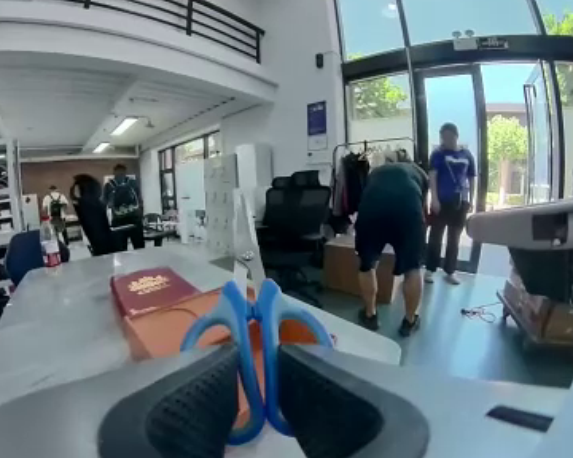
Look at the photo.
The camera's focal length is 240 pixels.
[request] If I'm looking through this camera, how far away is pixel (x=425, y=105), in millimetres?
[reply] 2558 millimetres
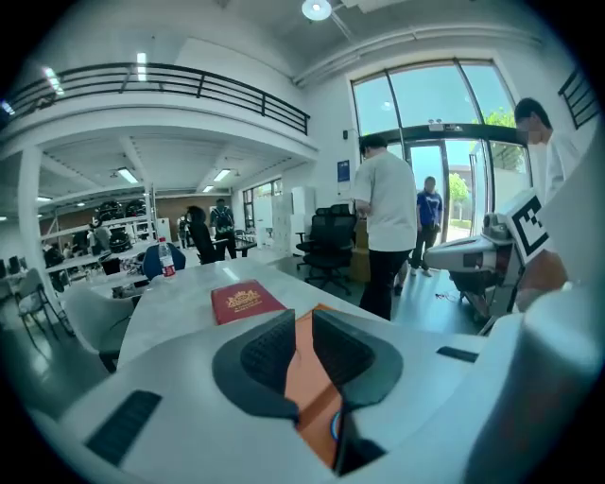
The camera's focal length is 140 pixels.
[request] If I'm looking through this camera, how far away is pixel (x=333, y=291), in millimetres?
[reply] 1828 millimetres
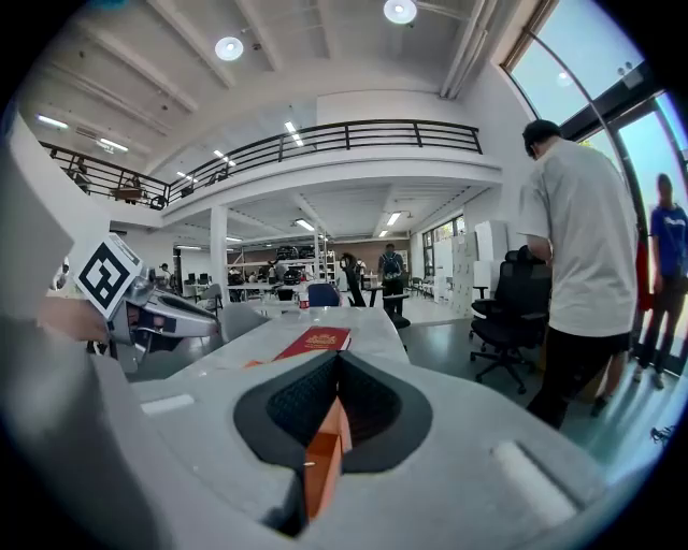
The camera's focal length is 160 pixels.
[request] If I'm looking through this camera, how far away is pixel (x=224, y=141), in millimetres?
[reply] 3601 millimetres
